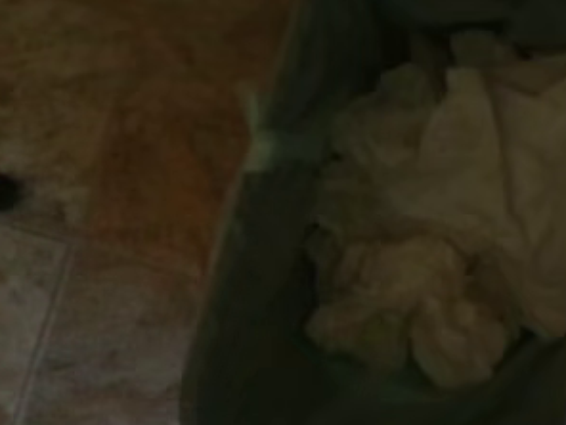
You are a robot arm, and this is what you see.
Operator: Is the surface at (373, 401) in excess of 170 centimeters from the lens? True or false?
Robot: false
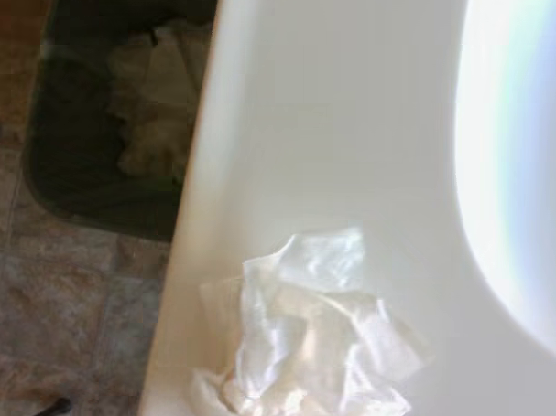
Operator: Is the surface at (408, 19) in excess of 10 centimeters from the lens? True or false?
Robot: true
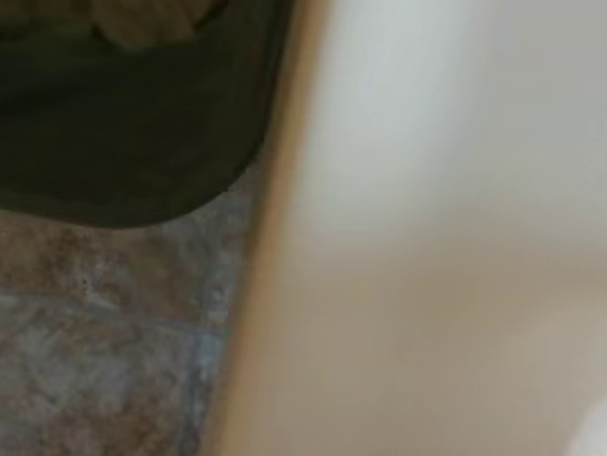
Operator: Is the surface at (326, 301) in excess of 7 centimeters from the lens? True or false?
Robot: true
